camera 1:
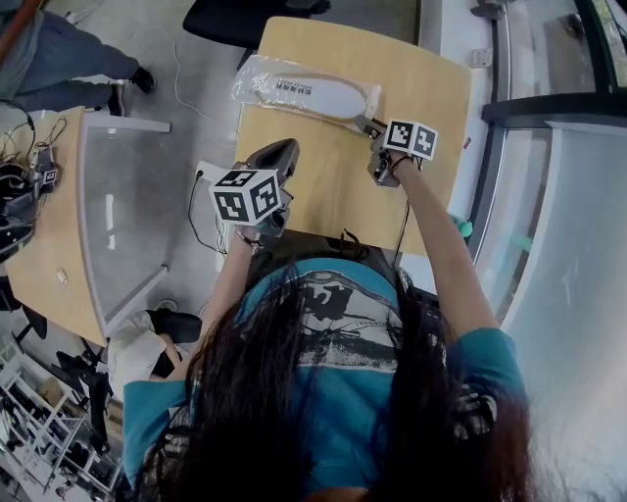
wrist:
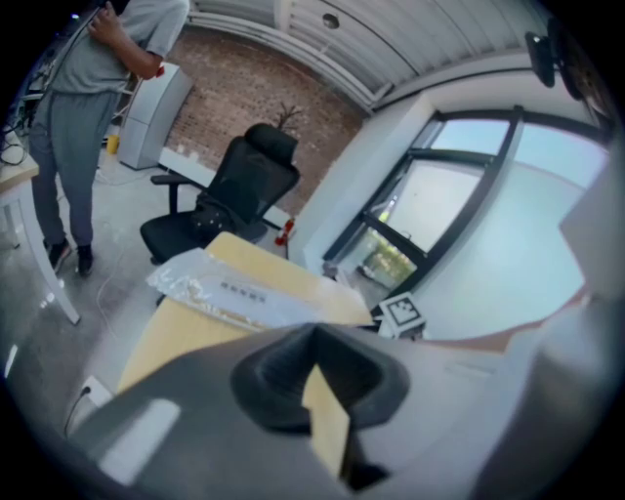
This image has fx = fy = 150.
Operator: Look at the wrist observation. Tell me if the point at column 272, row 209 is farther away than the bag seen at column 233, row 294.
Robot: Yes
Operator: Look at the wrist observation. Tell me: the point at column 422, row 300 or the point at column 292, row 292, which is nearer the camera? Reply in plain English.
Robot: Comparing the point at column 422, row 300 with the point at column 292, row 292, the nearer to the camera is the point at column 292, row 292.
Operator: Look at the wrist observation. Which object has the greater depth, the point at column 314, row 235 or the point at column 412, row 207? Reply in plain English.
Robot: Between the point at column 412, row 207 and the point at column 314, row 235, the one that lies farther from the camera is the point at column 314, row 235.
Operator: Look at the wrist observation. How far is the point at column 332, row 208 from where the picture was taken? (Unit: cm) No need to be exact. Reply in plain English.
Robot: From where the picture was taken, the point at column 332, row 208 is about 144 centimeters away.
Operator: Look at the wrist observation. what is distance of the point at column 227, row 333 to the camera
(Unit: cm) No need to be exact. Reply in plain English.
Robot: The z-distance from the camera to the point at column 227, row 333 is 21 centimeters.
